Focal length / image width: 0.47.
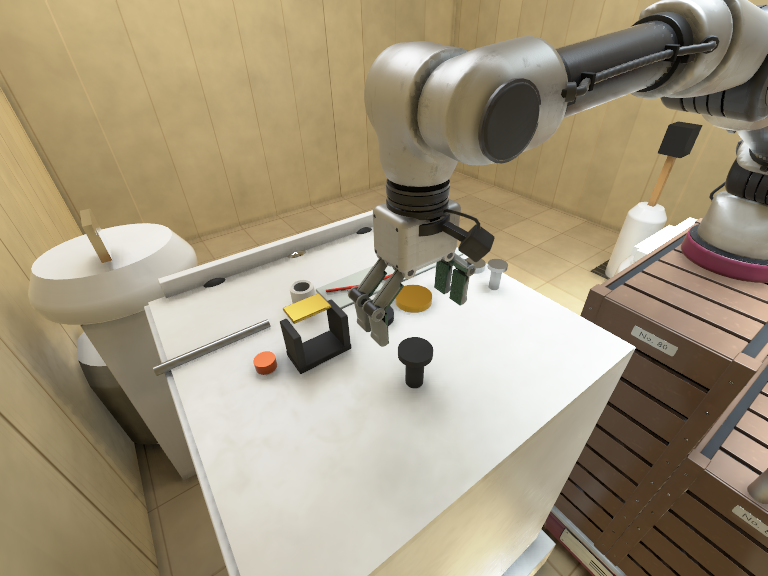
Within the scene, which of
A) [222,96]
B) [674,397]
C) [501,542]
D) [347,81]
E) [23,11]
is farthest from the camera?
[347,81]

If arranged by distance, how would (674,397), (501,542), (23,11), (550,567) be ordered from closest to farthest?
(674,397)
(501,542)
(550,567)
(23,11)

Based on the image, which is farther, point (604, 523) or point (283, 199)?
point (283, 199)

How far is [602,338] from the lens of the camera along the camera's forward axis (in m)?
0.605

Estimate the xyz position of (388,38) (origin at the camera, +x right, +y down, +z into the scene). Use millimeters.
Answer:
(34, -1912, 2882)

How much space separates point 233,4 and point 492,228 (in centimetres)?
216.5

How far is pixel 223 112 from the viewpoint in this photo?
2465 mm

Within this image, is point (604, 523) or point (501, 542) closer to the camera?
point (501, 542)

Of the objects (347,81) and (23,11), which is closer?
(23,11)

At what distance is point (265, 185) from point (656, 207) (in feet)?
8.232

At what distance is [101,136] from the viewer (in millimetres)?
2161

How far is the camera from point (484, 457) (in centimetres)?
44.9

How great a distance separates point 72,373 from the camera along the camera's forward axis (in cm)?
110.4

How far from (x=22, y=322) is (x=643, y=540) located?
1544 millimetres

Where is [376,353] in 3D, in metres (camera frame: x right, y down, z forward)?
(-0.012, 0.103, 0.590)

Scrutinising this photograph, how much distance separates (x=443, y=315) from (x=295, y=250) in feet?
1.227

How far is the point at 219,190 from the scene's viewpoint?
2.681 metres

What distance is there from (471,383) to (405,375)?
95 mm

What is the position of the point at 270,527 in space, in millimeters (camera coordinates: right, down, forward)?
(-118, 250, 393)

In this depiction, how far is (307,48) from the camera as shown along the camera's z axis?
101.58 inches

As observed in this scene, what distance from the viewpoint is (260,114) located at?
2603mm

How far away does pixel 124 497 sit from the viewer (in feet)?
3.547

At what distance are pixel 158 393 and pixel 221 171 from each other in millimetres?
1966
